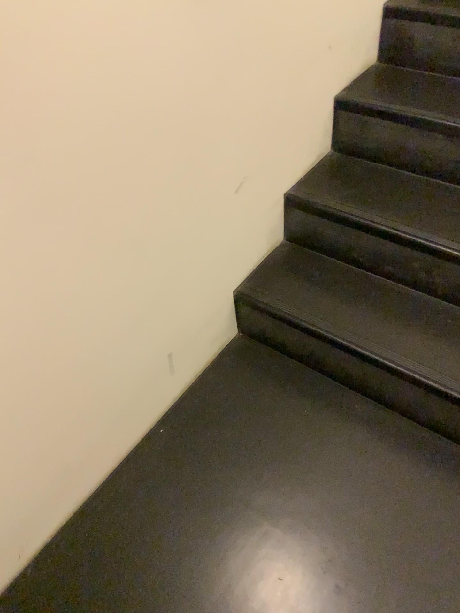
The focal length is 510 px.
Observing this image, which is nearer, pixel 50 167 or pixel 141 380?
pixel 50 167

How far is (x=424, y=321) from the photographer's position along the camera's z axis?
1.30 meters

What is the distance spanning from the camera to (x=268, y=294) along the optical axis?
142 centimetres

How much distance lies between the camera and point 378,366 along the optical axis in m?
1.26

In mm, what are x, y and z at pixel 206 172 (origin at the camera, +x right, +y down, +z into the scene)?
(-51, -283, 1124)

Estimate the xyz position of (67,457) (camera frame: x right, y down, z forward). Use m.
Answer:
(-0.36, 0.35, 1.11)

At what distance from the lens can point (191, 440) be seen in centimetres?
133

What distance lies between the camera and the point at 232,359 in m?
1.50

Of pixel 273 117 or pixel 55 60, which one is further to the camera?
pixel 273 117

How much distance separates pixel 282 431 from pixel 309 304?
0.35 meters

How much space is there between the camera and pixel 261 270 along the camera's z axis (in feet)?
4.87

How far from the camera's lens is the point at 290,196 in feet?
4.81

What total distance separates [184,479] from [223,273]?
0.54 meters

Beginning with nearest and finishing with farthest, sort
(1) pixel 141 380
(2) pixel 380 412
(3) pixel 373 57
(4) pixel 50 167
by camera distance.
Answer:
(4) pixel 50 167, (1) pixel 141 380, (2) pixel 380 412, (3) pixel 373 57

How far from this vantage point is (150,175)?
3.21 ft

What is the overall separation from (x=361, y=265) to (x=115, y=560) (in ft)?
3.22

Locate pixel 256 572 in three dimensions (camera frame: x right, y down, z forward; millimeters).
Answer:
(59, 587, 1093)

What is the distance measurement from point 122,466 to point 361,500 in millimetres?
592

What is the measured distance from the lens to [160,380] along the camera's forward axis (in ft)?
4.28

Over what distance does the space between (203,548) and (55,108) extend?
0.95m

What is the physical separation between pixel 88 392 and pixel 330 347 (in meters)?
0.62

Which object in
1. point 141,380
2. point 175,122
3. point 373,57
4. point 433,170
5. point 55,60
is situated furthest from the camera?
point 373,57

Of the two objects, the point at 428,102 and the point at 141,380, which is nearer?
the point at 141,380
